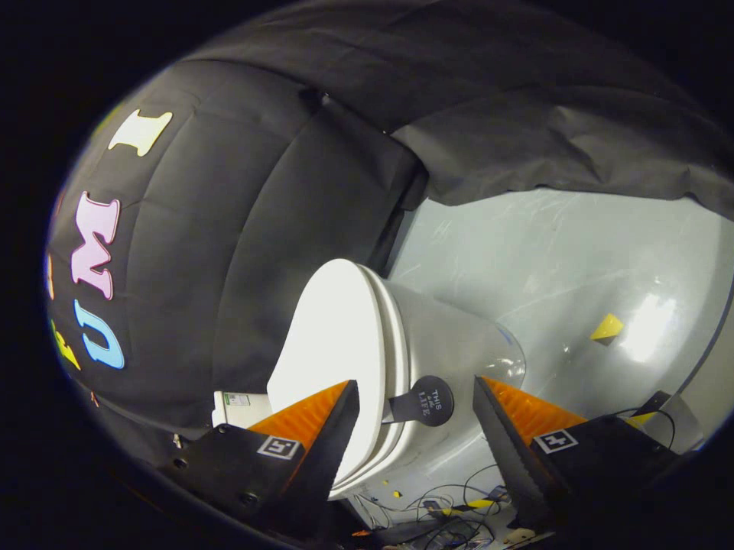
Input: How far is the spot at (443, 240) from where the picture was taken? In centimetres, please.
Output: 71.2
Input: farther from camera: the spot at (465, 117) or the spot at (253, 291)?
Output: spot at (253, 291)
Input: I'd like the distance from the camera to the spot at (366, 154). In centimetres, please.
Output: 69.5
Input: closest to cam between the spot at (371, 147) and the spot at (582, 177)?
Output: spot at (582, 177)
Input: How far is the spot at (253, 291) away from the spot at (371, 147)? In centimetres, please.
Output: 61.4
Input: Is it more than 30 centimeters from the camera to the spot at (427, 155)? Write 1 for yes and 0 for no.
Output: 1
